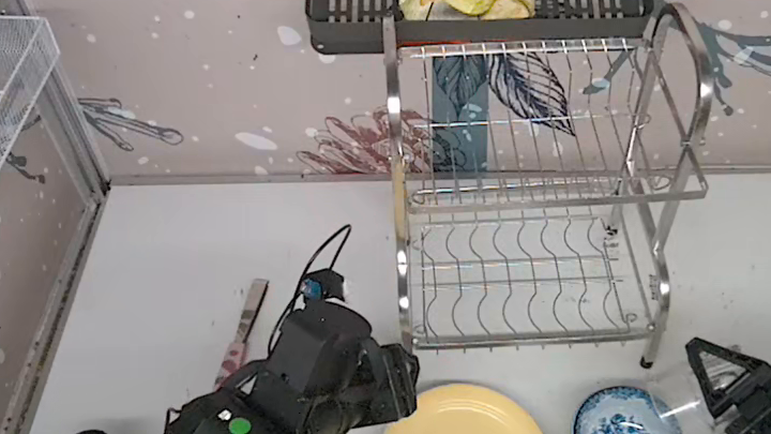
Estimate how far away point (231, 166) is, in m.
1.261
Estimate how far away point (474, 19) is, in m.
0.892
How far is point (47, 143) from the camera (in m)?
1.168
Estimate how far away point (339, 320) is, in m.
0.614
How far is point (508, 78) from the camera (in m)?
1.169
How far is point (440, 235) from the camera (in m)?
1.096
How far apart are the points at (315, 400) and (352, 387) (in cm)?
8.7
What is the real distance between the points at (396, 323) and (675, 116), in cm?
38.9
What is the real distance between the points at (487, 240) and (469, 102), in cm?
22.6
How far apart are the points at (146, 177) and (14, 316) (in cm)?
29.4
